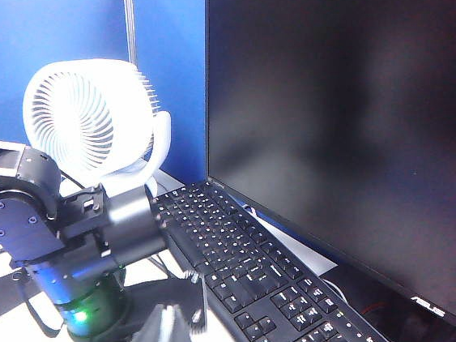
Distance from the jaw tips to the green indicator light along the approach axis? (in centimetres) Leave out the unit.

13.3

Compute the lateral displacement of the green indicator light from the center of the fingertips. (in centimetres) Leave out the unit. Positive means left.

9.4

Q: lateral offset of the monitor from the end effector's fingertips. (in centimetres) Leave out the unit. Positive means left.

-12.5

